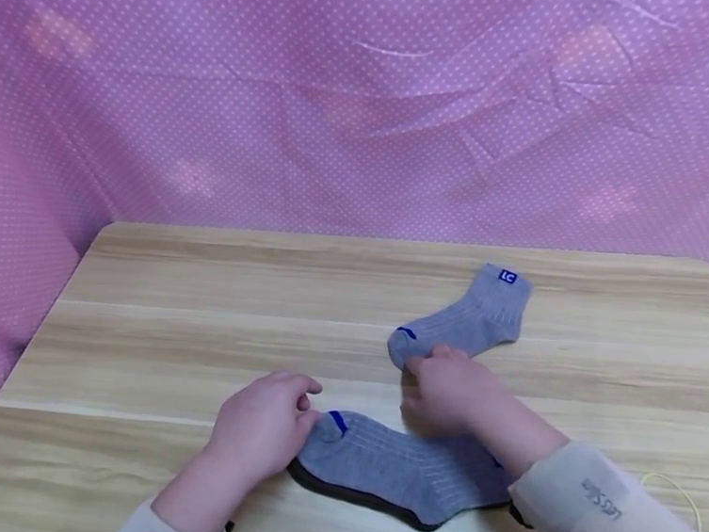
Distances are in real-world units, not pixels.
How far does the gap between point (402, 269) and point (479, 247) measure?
144mm

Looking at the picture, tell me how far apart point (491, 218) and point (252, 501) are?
53.8cm

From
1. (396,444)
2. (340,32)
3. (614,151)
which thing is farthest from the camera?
(614,151)

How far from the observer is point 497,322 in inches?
25.69

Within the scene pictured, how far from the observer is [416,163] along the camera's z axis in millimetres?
642

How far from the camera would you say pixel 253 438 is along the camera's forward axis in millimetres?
401

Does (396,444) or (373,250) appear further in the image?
(373,250)

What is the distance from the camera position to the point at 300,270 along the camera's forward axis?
709mm

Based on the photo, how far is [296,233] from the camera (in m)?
0.771

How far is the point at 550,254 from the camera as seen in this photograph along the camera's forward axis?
75.4 centimetres

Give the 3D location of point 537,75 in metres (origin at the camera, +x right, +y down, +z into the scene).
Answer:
(0.217, -0.249, 0.533)

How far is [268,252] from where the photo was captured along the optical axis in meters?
0.735

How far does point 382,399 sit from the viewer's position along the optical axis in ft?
1.962

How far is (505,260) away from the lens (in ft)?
2.418

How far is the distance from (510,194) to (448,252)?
141 millimetres

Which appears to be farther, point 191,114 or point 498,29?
point 191,114

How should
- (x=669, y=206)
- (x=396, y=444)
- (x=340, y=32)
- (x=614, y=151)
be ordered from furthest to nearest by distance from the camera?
1. (x=669, y=206)
2. (x=614, y=151)
3. (x=396, y=444)
4. (x=340, y=32)

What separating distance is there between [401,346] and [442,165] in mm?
287

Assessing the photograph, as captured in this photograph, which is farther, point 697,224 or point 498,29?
point 697,224

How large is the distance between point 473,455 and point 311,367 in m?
0.222

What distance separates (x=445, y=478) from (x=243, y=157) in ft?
1.701

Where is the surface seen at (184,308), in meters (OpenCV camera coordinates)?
(-0.248, 0.069, 0.654)

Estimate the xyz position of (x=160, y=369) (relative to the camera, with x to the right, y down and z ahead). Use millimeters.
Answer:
(-256, 151, 595)
